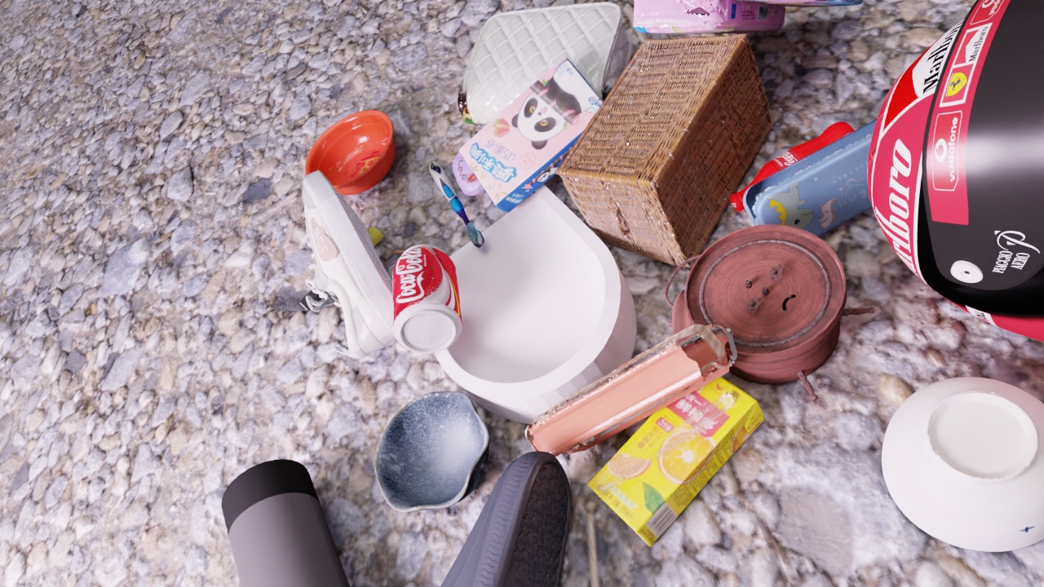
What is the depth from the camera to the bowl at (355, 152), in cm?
95.7
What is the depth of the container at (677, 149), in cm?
70.5
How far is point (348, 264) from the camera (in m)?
0.77
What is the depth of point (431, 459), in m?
0.63
